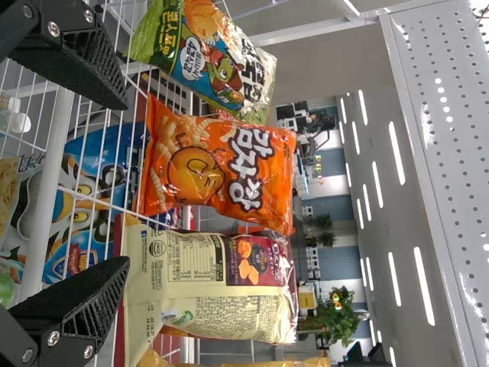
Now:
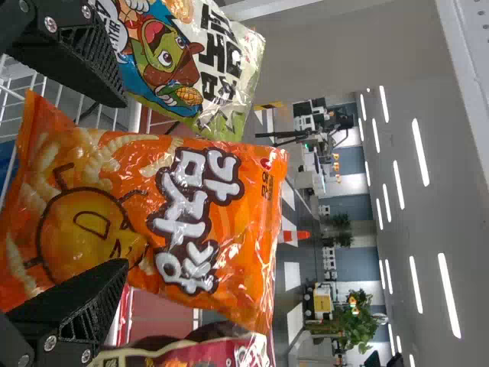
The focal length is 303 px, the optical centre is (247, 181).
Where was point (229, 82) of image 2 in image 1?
[258, 88]
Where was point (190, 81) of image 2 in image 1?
[237, 87]
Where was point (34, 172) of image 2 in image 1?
[164, 137]
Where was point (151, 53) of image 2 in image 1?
[216, 71]
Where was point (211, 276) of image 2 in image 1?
[259, 199]
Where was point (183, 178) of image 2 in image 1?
[242, 143]
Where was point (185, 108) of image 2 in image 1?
[233, 104]
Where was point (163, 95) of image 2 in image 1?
[221, 96]
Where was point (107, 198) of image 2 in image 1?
[205, 152]
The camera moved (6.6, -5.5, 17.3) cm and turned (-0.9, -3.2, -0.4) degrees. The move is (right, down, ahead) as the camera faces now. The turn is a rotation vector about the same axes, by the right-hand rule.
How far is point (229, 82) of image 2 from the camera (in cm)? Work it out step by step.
Match in image 1: (258, 88)
Lens distortion: small
Corrected for the turn = (258, 88) rotated by (0.9, 3.2, 0.4) degrees = (276, 83)
Parallax in x = 276 − 229 = 47 px
Pixels from centre = 276 − 247 = 29 px
Depth = (focal length × move right − pixels from centre × move ahead) ÷ parallax = (303 × 6.6 − 29 × 17.3) ÷ 47 = (1999.8 − 501.7) ÷ 47 = 1498.1 ÷ 47 = 31.9 cm
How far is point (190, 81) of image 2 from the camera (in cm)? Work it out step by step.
Match in image 1: (237, 87)
Lens distortion: small
Corrected for the turn = (237, 87) rotated by (0.9, 3.2, 0.4) degrees = (255, 82)
Parallax in x = 255 − 190 = 65 px
Pixels from centre = 255 − 247 = 8 px
Depth = (focal length × move right − pixels from centre × move ahead) ÷ parallax = (303 × 6.6 − 8 × 17.3) ÷ 65 = (1999.8 − 138.4) ÷ 65 = 1861.4 ÷ 65 = 28.6 cm
